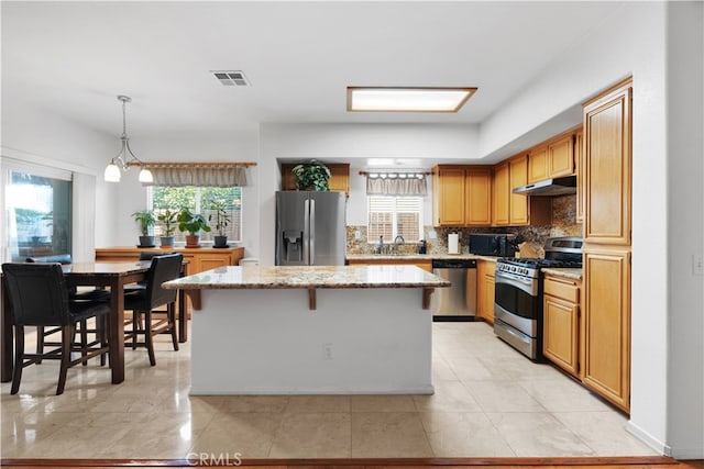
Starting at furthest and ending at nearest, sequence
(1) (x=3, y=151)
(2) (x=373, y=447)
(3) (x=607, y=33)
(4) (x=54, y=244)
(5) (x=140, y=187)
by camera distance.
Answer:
1. (5) (x=140, y=187)
2. (4) (x=54, y=244)
3. (1) (x=3, y=151)
4. (3) (x=607, y=33)
5. (2) (x=373, y=447)

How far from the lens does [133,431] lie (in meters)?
2.21

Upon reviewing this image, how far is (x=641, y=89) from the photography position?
213 centimetres

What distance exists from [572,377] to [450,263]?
2112 millimetres

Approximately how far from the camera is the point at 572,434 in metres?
2.19

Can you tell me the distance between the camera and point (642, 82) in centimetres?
212

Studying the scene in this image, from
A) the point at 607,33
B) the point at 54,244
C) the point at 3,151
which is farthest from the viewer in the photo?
the point at 54,244

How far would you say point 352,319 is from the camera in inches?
107

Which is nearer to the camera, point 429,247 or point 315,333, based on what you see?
point 315,333

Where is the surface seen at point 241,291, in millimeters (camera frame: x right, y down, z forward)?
(-789, 408, 2689)

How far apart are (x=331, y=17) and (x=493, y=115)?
101 inches

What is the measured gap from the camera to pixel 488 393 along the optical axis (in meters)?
2.73

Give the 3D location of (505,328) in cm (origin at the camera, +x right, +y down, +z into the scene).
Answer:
(160, 99, 393)

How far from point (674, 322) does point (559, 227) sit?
2.45 meters

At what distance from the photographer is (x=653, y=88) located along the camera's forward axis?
6.70 feet

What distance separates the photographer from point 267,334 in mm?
2699

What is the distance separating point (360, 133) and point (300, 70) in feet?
5.19

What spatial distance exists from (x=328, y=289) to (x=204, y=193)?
3.78m

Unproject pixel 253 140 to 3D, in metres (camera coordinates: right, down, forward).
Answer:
(-1.47, -1.41, 5.62)

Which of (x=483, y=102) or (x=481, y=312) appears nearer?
(x=483, y=102)

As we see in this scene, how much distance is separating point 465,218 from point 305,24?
3.50 metres

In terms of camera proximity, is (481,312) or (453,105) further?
(481,312)

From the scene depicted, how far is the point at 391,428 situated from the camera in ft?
7.29
